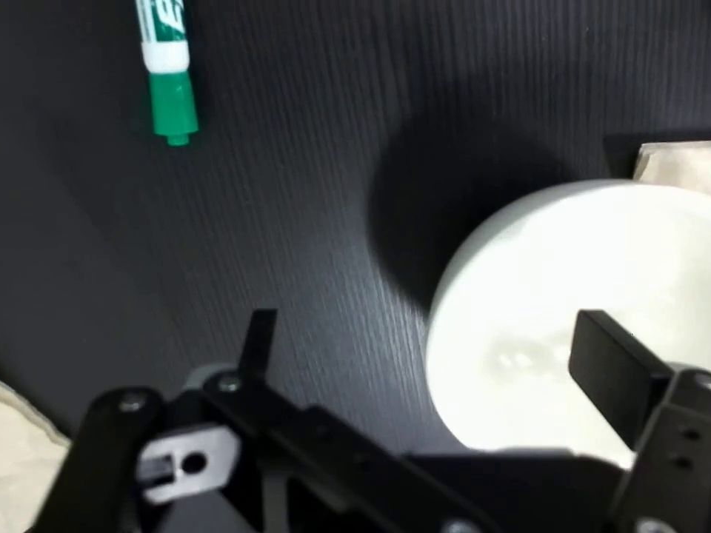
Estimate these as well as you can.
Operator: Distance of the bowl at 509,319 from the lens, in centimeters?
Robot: 25.2 cm
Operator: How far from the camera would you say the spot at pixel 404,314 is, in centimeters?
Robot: 26.8 cm
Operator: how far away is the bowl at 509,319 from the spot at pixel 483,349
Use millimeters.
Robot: 19 mm
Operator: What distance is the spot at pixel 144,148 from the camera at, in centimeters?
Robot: 22.7 cm
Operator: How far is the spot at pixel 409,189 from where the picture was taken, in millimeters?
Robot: 241 mm
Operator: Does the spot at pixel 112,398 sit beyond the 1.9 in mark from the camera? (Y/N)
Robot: Y
